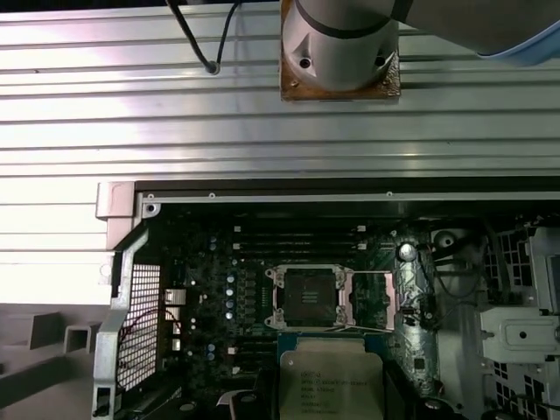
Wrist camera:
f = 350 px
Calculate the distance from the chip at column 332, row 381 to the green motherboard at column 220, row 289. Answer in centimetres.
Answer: Around 28.7 centimetres.
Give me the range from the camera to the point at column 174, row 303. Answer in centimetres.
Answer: Around 37.5 centimetres.
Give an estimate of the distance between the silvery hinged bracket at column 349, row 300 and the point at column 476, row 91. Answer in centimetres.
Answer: Around 32.3 centimetres.
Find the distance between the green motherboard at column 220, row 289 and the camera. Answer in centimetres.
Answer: Around 40.3 centimetres.
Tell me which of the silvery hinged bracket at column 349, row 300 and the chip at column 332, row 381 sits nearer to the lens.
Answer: The chip.
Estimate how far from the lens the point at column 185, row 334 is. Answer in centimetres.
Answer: Around 38.9 centimetres.
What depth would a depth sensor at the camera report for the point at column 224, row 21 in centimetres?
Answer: Around 49.2 centimetres.
